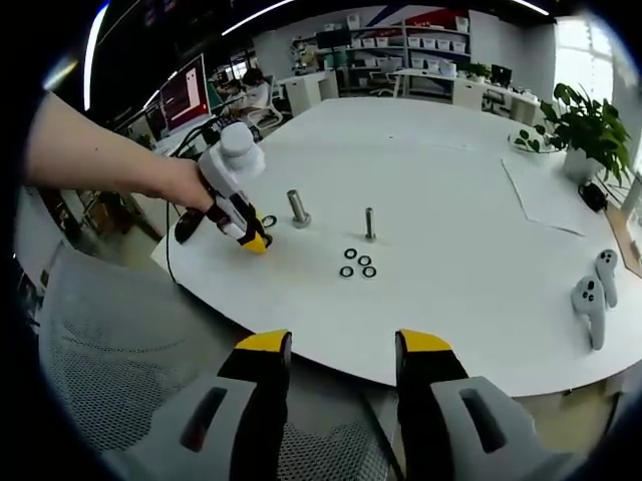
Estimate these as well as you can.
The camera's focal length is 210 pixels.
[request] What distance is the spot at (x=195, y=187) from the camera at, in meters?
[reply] 0.213 meters
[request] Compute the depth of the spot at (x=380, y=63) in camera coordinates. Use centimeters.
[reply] 360.3 centimeters
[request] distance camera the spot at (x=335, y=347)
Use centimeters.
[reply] 22.8 centimeters
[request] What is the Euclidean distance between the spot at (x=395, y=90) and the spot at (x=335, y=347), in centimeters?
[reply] 327.7 centimeters
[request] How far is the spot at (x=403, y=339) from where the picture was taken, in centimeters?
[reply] 9.3 centimeters
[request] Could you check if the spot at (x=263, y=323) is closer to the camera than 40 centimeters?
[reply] yes
